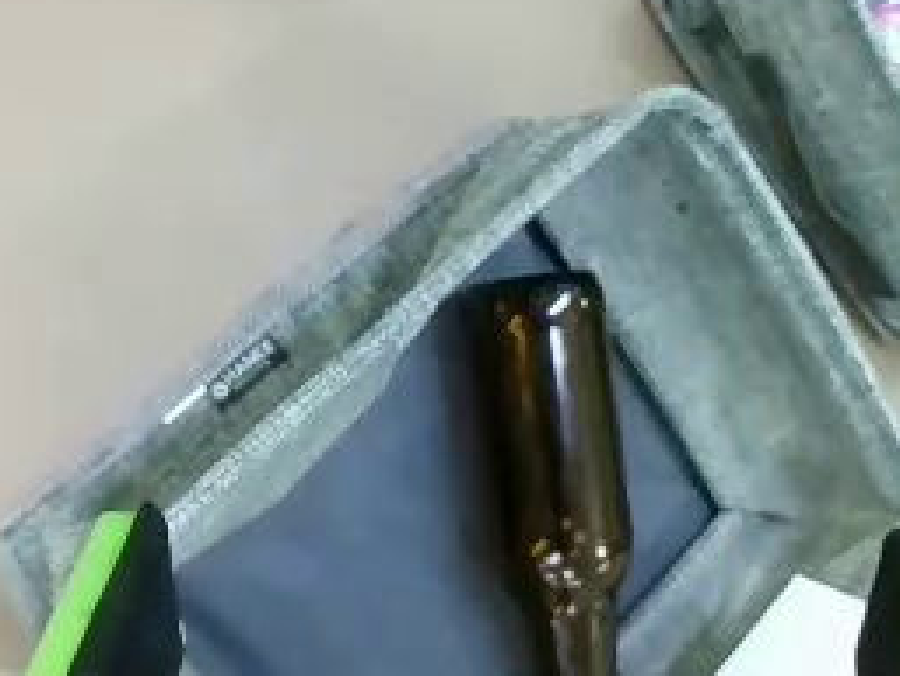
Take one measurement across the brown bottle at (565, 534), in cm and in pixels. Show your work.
Real span: about 5.0 cm
Opposite edges: (501, 544), (630, 525)
Span in the image = sqrt((630 - 501)^2 + (544 - 525)^2) = 130 px
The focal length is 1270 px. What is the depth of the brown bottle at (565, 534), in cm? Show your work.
Depth = focal length * real span / span in the image = 1270 * 5.0 / 130 = 48.8 cm
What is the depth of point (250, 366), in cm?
46.0
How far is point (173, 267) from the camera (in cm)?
46.3
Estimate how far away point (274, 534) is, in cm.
45.6
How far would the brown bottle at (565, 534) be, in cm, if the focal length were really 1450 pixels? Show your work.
Depth = focal length * real span / span in the image = 1450 * 5.0 / 130 = 55.8 cm
